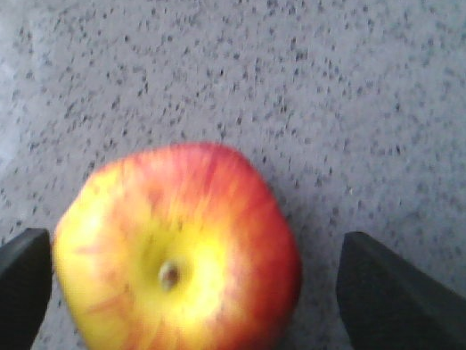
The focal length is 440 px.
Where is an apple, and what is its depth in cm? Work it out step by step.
Location: (176, 257)
Edges: (71, 312), (286, 221)
Apparent span = √((286 - 71)² + (312 - 221)²) = 233 px
True span ≈ 6.4 cm
Depth = focal length × true span / apparent span = 440 × 6.4 / 233 = 12.1 cm
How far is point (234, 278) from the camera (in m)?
0.118
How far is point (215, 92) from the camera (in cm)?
19.3
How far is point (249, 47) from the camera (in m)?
0.197
